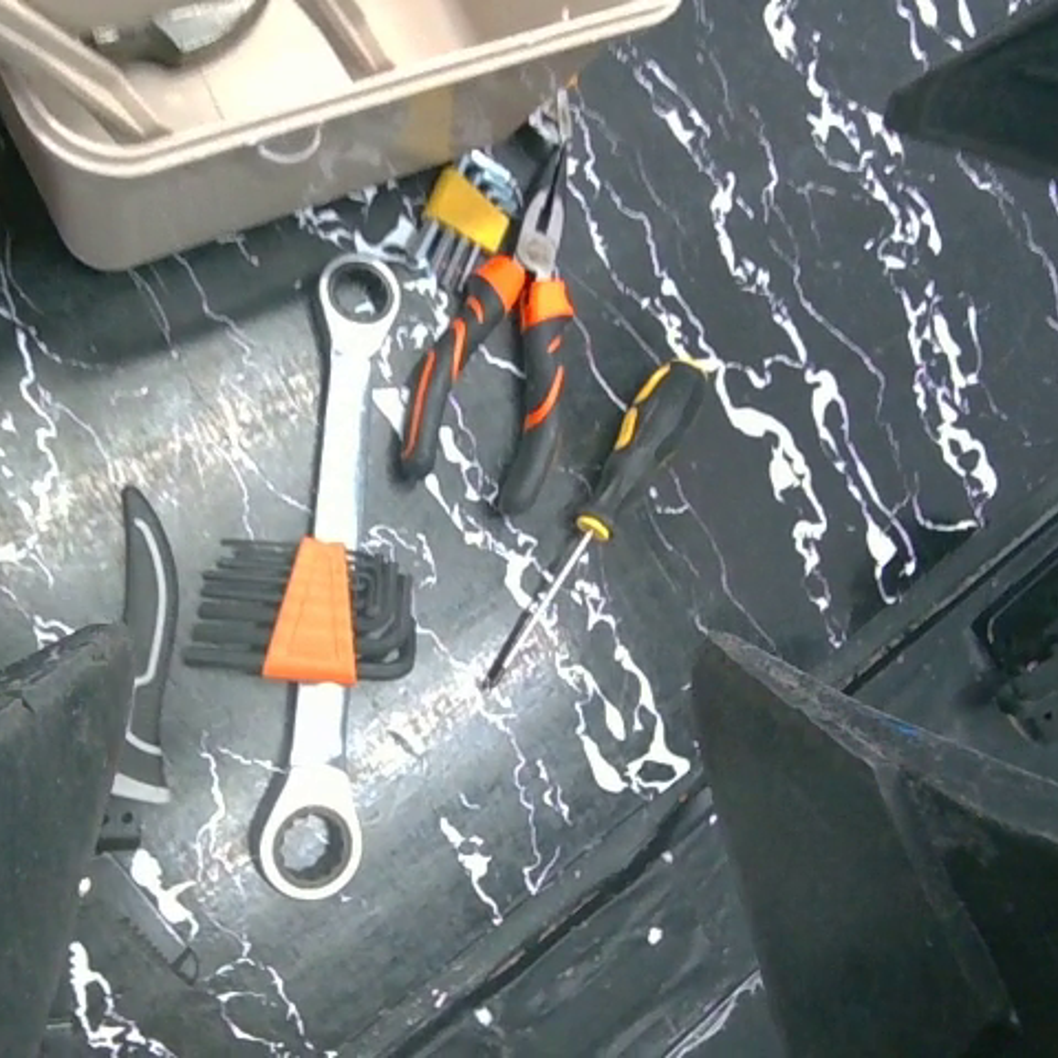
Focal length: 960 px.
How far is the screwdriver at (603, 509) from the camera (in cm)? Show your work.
True size ≈ 13.4 cm
Endpoints: (526, 642), (693, 359)
Size in the image = √((693 - 526)² + (642 - 359)²) = 329 px
Depth = focal length · true size / size in the image = 960 · 13.4 / 329 = 39.1 cm
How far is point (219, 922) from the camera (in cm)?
31.8
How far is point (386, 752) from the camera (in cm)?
34.6
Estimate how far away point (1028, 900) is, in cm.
6.8
